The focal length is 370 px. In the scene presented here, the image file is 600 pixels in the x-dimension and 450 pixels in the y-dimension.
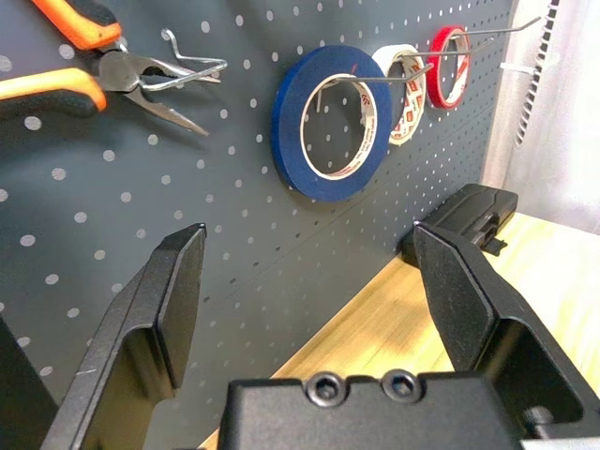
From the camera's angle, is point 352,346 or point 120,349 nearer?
point 120,349

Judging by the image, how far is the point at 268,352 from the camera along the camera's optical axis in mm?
341

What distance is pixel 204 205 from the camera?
23.9 centimetres

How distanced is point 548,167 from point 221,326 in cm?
84.6

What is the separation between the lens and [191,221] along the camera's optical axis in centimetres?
23.5

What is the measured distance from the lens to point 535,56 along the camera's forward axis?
77.8 centimetres

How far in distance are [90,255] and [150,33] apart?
0.388ft

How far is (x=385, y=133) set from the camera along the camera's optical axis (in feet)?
1.06

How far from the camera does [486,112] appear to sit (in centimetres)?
58.3

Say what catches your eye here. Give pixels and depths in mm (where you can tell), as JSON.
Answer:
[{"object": "wire hook", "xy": [199, 70]}, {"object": "blue tape roll", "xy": [333, 122], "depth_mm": 304}]

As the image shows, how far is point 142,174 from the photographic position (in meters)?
0.20

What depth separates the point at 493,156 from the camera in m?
0.93

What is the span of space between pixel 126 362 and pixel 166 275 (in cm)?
2.3

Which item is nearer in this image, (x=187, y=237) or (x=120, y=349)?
(x=120, y=349)

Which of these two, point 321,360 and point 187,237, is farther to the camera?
point 321,360

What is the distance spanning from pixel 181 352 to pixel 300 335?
290 millimetres

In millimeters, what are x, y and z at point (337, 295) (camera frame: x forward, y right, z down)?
(407, 42, 76)

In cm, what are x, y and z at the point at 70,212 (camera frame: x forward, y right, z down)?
(18.1, -11.3, -0.7)
